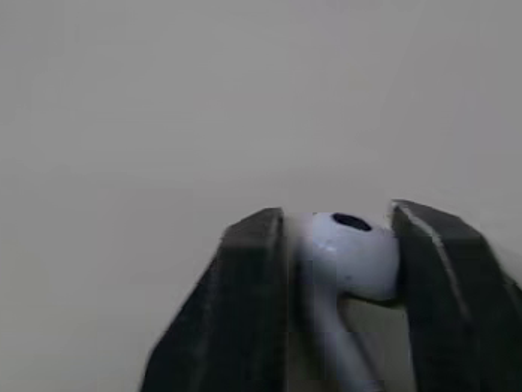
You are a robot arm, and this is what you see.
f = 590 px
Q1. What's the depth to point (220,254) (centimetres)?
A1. Approximately 7.5 cm.

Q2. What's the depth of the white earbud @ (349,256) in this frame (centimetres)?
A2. Approximately 8.8 cm.

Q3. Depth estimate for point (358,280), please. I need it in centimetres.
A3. Approximately 8.8 cm.

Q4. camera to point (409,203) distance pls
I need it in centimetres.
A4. Approximately 9.3 cm.

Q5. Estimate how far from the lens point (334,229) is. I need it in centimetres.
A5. Approximately 9.0 cm.

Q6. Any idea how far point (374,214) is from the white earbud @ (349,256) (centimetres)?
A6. Approximately 1.3 cm.

